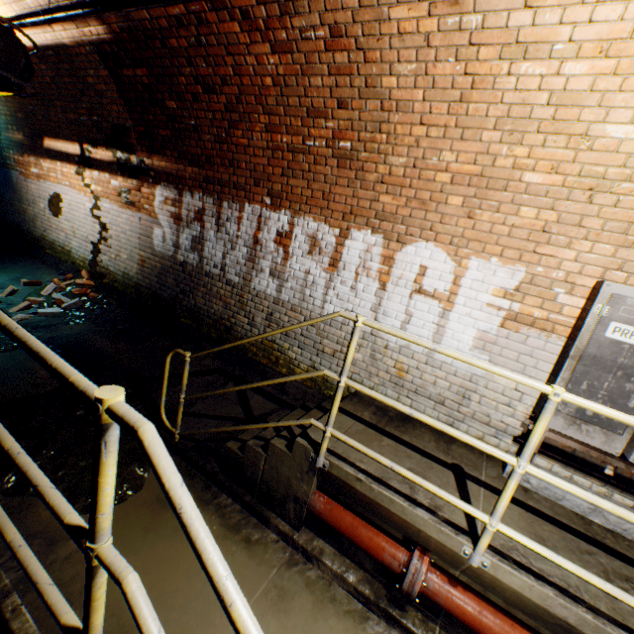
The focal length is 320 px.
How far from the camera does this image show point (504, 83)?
7.89ft

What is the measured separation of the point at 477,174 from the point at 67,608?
3.75 metres

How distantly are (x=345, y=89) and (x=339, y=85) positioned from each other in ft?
0.23

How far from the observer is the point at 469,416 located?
338 cm

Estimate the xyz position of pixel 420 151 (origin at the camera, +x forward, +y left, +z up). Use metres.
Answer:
(3.03, -0.99, 1.59)

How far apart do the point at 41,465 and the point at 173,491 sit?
3.36 m

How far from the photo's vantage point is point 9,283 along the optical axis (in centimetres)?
670

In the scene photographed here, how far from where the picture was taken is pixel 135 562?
248cm

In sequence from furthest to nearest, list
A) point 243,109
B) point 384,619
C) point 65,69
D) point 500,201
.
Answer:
point 65,69 → point 243,109 → point 500,201 → point 384,619

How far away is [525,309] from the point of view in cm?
299

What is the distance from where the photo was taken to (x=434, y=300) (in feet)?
11.1

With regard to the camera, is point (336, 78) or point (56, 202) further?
point (56, 202)

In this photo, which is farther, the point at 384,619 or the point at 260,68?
the point at 260,68

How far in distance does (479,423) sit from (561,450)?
2.30 feet

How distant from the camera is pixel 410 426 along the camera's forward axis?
3.46 m

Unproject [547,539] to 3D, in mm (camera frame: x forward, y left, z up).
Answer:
(2377, -1727, -1668)

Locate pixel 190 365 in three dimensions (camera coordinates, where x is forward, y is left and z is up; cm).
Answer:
(489, 195, -74)

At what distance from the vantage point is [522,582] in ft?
6.66

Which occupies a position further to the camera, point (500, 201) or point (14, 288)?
point (14, 288)

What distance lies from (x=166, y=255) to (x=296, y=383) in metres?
3.28

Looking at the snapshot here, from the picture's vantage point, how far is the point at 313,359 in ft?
14.0

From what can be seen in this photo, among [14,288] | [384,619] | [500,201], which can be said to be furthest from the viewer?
[14,288]

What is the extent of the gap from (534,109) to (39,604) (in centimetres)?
496
